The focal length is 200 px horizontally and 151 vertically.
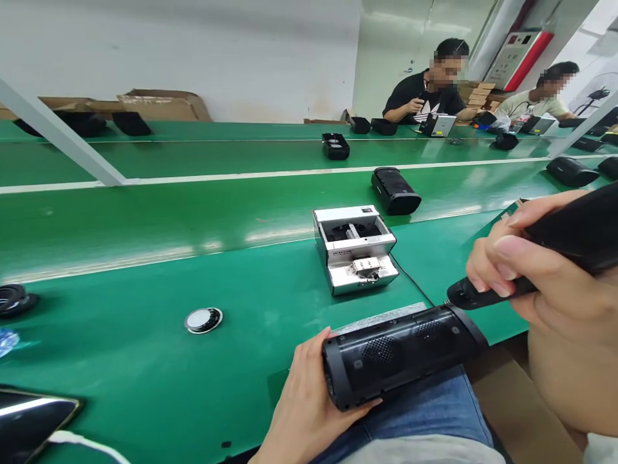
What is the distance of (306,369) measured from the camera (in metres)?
0.278

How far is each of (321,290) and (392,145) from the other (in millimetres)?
1443

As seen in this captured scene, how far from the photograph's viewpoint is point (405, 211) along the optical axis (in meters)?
0.562

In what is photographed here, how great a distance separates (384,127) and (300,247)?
119.8 cm

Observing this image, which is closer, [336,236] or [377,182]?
[336,236]

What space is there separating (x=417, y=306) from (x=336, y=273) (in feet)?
0.635

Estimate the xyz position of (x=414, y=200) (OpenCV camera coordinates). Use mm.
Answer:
(300, -121, 529)

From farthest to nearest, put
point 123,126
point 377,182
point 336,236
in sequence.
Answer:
point 123,126 > point 377,182 > point 336,236

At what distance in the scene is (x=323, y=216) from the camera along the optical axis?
15.20 inches

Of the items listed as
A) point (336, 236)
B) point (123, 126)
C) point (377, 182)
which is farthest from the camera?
point (123, 126)

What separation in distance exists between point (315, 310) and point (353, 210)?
26.5 centimetres

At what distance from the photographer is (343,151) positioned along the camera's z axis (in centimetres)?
87.1

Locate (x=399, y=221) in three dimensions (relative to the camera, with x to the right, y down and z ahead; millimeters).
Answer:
(282, -43, 589)

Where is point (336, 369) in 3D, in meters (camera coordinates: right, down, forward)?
(0.034, 0.219, 0.242)

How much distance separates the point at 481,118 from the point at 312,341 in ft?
5.451

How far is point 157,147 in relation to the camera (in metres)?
1.135

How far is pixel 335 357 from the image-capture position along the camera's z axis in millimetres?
254

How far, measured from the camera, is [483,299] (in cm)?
14.2

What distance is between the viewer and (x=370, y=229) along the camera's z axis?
0.403 metres

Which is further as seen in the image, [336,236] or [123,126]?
[123,126]

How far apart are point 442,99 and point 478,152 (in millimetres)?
627

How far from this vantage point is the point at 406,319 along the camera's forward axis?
0.287 meters
